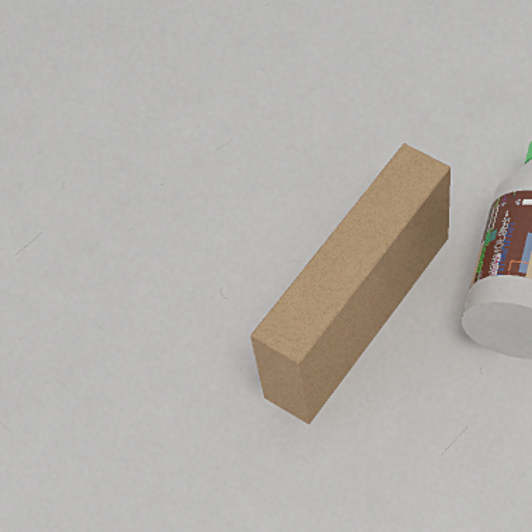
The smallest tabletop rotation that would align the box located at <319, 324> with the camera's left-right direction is 54°.
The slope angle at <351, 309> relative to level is 89°.
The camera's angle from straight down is 32°.
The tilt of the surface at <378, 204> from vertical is 90°.
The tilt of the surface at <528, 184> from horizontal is 20°.
